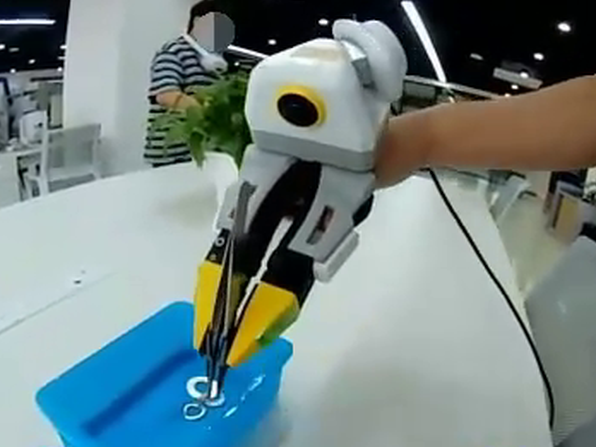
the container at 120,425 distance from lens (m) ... 0.218
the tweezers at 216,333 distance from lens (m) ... 0.175
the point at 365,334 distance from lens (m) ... 0.390
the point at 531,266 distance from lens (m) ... 2.880
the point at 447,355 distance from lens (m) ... 0.367
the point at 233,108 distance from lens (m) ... 0.708
